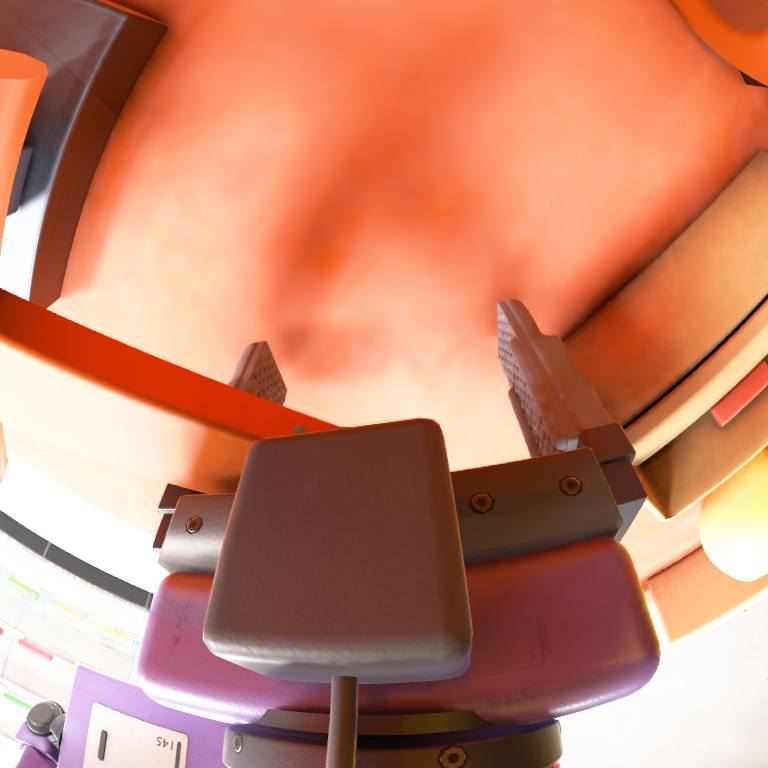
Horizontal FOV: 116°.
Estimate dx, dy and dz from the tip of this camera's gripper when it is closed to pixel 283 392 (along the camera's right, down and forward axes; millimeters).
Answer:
(-45, 19, 7)

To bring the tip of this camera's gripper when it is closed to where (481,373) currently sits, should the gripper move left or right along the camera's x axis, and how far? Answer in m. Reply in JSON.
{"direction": "right", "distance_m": 0.047}

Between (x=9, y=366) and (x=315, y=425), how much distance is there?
0.242 ft

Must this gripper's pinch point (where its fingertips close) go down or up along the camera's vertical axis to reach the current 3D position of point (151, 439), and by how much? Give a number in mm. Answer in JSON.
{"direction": "down", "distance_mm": 27}

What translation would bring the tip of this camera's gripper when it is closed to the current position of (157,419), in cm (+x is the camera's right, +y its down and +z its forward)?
(-4.6, 2.2, -9.0)

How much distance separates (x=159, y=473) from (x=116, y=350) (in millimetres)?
33

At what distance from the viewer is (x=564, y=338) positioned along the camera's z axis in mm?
169

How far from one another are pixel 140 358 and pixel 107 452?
0.084 feet

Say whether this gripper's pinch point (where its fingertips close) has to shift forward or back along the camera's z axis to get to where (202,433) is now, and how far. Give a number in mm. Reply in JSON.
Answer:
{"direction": "back", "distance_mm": 84}

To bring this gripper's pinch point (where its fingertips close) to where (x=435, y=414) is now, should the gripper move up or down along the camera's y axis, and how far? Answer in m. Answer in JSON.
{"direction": "down", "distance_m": 0.031}

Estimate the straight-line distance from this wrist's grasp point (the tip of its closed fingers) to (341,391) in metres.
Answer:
0.040

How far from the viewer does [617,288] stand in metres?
0.152

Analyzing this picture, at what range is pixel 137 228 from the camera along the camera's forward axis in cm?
12.9

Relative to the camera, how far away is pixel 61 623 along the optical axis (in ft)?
5.990

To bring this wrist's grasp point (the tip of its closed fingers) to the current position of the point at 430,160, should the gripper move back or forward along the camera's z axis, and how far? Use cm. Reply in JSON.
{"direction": "back", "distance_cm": 3.7}

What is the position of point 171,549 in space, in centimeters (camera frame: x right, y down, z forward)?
(-4.6, 3.6, 6.8)

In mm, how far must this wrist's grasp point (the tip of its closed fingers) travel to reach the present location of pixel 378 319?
14

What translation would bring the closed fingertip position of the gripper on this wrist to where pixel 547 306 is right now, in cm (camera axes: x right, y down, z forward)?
(7.3, -2.0, 0.1)

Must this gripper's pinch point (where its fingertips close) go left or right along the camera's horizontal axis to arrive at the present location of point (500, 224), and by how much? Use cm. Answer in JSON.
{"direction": "right", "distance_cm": 4.5}

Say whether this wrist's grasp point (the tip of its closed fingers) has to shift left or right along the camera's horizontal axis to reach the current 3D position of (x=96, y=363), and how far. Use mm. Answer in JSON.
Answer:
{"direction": "left", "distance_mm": 57}
